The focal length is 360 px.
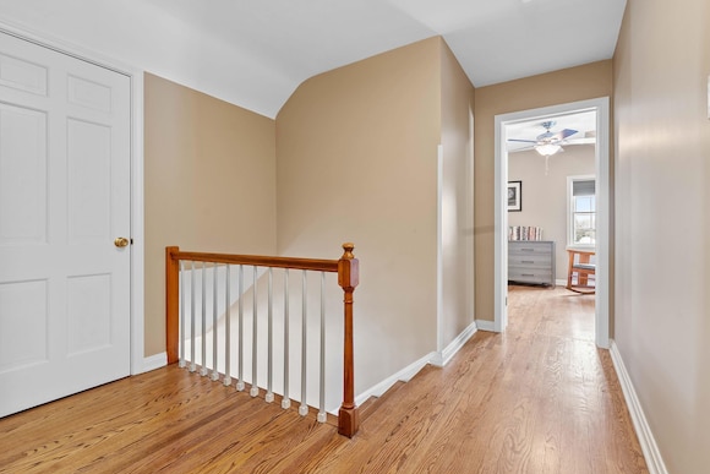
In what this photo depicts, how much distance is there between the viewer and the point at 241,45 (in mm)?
2814

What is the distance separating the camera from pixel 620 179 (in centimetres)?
244

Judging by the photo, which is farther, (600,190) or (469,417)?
(600,190)

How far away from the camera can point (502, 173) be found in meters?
3.37

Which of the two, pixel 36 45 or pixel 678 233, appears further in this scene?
pixel 36 45

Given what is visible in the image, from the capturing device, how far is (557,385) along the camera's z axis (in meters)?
2.21

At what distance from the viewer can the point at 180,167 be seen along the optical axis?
2773mm

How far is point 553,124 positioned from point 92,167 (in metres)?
4.85

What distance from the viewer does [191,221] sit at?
112 inches

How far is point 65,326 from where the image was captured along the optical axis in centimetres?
219

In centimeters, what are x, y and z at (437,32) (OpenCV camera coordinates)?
(61, -149, 261)

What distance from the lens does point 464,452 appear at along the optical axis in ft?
5.14

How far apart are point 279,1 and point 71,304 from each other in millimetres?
2274

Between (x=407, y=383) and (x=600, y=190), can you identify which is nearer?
(x=407, y=383)

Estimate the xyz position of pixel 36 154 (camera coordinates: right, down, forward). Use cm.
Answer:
(-177, -45, 206)

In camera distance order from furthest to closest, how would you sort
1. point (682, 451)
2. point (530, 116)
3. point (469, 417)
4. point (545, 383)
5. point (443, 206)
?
point (530, 116), point (443, 206), point (545, 383), point (469, 417), point (682, 451)

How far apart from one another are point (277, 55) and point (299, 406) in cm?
266

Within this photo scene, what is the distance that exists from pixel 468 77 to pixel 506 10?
96cm

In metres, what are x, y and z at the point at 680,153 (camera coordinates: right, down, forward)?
(1.11, -0.28, 1.19)

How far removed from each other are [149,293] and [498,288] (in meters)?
2.94

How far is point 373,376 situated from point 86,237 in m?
2.28

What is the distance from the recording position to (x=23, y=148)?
6.62ft

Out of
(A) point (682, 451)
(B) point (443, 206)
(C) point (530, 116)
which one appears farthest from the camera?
(C) point (530, 116)
